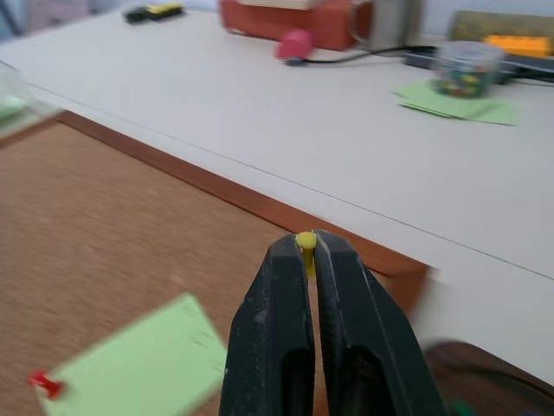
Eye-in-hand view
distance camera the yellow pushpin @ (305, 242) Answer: 9.3 cm
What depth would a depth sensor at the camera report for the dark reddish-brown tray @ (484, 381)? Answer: 13.7 cm
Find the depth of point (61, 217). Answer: 23.4 cm
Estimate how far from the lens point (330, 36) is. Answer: 46.7 cm
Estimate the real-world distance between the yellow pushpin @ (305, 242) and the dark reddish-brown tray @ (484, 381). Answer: 10.8 cm
